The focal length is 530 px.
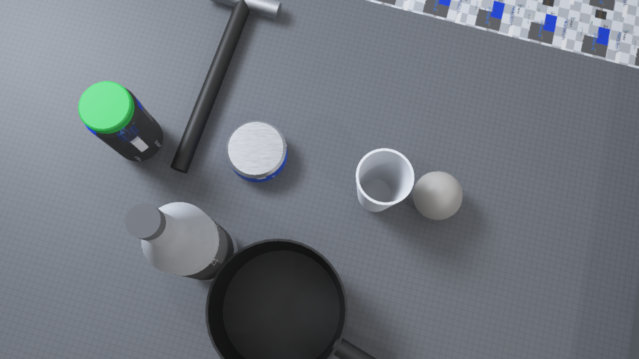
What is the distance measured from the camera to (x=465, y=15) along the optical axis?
6.122ft

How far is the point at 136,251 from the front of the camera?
74.5 centimetres

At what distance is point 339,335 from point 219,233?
0.19m

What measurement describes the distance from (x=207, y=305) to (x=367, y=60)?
16.91 inches

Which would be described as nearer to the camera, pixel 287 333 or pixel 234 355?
pixel 234 355

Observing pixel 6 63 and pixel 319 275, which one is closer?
pixel 319 275

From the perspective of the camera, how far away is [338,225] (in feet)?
2.48

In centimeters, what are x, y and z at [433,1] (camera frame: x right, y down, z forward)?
(40.3, -62.9, 187.8)

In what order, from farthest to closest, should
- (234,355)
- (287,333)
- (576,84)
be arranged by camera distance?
(576,84) → (287,333) → (234,355)

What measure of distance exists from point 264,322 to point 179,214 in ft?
0.84

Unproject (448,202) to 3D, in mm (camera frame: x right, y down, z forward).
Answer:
(170, 30, 701)

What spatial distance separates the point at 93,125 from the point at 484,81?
55.4cm

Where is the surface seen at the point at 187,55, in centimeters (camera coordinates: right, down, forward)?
(-20.1, -18.9, 81.4)

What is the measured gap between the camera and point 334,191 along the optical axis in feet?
2.52

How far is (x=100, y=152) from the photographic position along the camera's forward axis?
77.8 cm

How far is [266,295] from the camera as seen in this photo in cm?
72.8

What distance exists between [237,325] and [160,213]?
31.3 cm

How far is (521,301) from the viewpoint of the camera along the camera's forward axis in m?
0.73

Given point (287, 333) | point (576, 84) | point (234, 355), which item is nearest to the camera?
point (234, 355)

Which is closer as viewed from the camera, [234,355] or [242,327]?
[234,355]

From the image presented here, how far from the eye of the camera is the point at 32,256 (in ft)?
2.44

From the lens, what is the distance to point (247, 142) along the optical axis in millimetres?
746

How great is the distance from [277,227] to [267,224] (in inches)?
0.58
